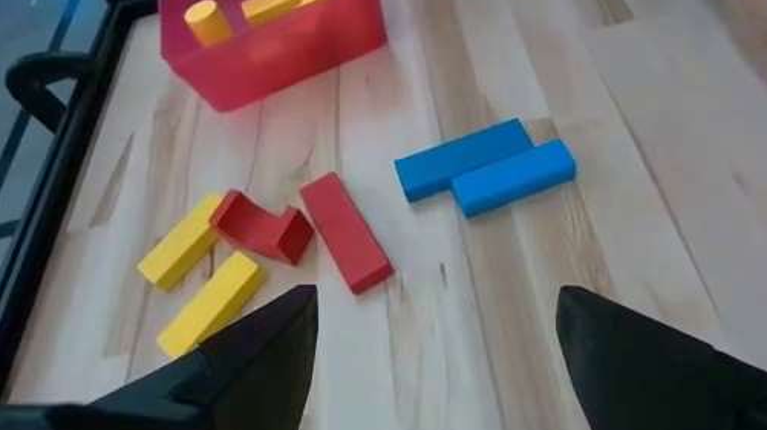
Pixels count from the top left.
(1) A speaker who always confuses left and right asks for 'the right one' of the yellow oblong block @ <213, 308> and the red block @ <352, 247> in this picture. Which do they actually want, the yellow oblong block @ <213, 308> or the red block @ <352, 247>?
Solution: the yellow oblong block
(2) After turning the image 90 degrees counterclockwise, is the red block @ <352, 247> below or above the yellow oblong block @ <213, 308>?
Solution: above
(3) Treating the picture as a map oriented with south at the top, which is further south: the long blue oblong block @ <502, 182> or the red block @ <352, 247>?
Solution: the long blue oblong block
